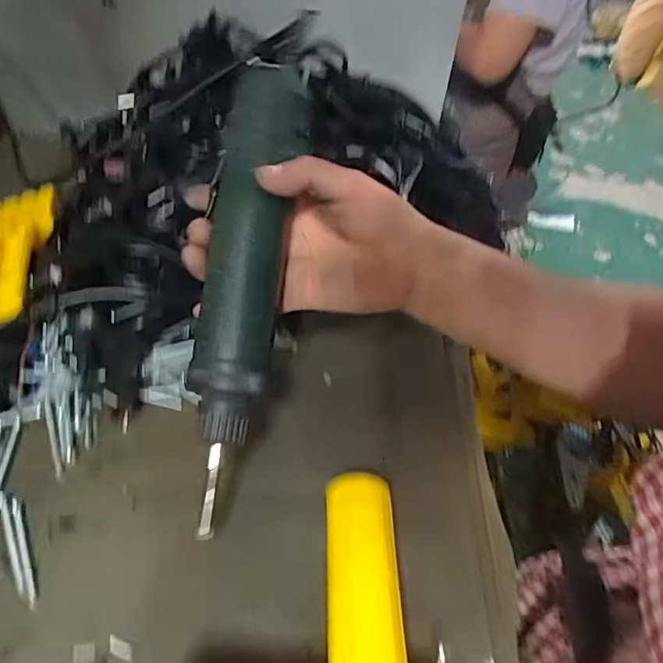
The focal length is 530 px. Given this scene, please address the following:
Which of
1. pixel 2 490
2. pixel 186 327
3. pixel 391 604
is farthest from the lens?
pixel 186 327

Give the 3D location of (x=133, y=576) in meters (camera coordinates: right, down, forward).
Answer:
(-0.099, 0.123, 0.267)

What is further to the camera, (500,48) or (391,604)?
(500,48)

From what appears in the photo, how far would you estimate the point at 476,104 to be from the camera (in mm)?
1140

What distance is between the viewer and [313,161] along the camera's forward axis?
0.281 meters

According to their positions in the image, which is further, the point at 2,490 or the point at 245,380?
the point at 2,490

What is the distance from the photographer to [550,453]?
3.322ft

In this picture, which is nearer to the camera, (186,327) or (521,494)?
(186,327)

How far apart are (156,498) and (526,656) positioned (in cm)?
25.0

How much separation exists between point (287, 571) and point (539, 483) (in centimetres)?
84.6

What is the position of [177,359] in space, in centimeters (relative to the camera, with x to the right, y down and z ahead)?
(-10.8, 1.9, 37.5)

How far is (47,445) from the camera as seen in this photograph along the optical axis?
326 millimetres

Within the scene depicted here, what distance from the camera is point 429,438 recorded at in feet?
1.165

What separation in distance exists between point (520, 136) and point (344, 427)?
1.189m

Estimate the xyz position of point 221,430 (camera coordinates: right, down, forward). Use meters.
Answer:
(-0.054, 0.048, 0.262)

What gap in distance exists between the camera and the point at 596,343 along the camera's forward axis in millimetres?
318

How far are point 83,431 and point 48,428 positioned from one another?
0.073 ft

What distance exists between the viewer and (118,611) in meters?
0.255

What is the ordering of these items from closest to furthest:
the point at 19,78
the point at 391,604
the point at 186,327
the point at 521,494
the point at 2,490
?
1. the point at 391,604
2. the point at 2,490
3. the point at 186,327
4. the point at 19,78
5. the point at 521,494

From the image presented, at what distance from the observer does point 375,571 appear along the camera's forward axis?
24.2 centimetres

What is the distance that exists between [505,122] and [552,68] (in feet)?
0.468

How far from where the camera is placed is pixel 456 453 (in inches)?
13.74

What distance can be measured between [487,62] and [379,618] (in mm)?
1096
